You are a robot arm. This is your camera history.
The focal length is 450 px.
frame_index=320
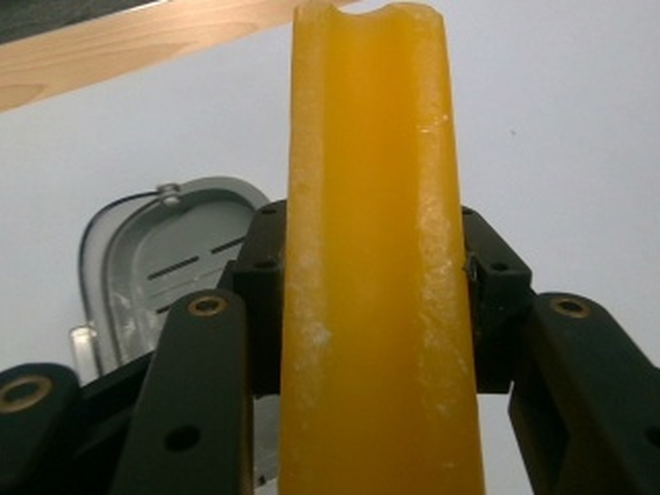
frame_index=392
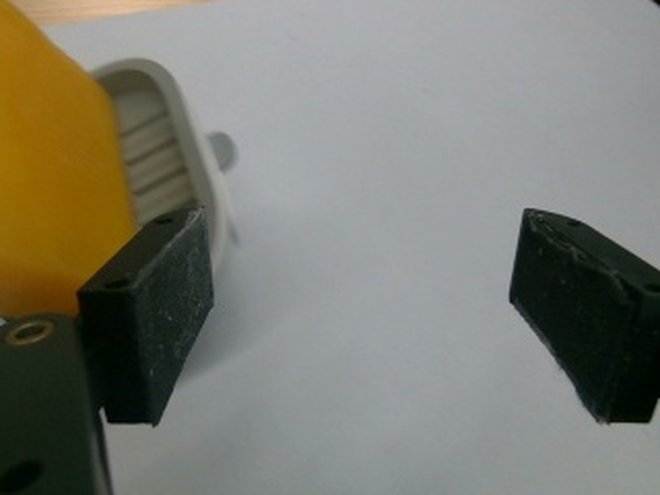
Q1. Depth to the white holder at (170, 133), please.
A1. 20.0 centimeters

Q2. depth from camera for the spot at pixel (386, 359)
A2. 21.4 centimeters

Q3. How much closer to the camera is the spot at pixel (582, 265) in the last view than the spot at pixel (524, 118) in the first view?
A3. 20.8 centimeters

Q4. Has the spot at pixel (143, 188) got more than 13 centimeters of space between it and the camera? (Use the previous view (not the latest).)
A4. Yes

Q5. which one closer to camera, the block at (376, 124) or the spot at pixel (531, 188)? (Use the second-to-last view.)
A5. The block at (376, 124)

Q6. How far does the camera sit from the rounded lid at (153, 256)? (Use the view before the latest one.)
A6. 19.8 centimeters

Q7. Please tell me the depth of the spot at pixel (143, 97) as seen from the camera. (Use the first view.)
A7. 25.6 centimeters

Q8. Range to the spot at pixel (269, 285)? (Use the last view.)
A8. 22.0 centimeters

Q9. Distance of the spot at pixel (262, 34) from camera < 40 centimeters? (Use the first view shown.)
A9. Yes

